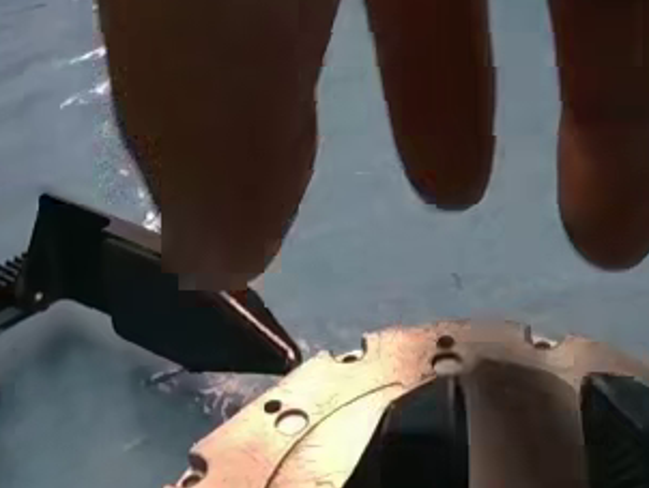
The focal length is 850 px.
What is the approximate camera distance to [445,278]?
22.0 centimetres

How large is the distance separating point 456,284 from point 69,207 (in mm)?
95

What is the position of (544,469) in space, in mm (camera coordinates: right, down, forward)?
(30, 31, 110)

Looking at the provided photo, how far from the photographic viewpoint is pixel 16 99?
1.146 ft

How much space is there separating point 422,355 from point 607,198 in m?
0.041

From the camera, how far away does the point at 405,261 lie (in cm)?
22.8

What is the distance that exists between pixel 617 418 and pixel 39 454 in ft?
0.472

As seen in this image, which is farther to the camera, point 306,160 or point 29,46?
point 29,46

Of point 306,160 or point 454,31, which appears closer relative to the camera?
point 306,160

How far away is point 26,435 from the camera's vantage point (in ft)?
0.640

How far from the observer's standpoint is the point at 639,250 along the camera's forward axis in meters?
0.118

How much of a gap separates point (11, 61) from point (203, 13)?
1.141ft

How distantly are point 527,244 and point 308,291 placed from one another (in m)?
0.061

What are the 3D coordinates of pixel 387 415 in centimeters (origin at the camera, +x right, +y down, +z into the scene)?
(0.7, 1.9, 9.1)

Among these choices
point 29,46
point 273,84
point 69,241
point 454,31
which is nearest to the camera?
point 273,84

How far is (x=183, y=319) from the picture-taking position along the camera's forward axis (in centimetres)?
17.2

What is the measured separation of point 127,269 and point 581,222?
0.313ft

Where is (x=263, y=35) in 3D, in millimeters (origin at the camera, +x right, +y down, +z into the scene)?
(-4, -15, 64)

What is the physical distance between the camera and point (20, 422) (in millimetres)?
198

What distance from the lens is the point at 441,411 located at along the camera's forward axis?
0.088 metres

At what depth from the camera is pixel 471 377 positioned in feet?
0.427

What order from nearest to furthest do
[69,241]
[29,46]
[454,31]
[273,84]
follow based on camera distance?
[273,84], [454,31], [69,241], [29,46]
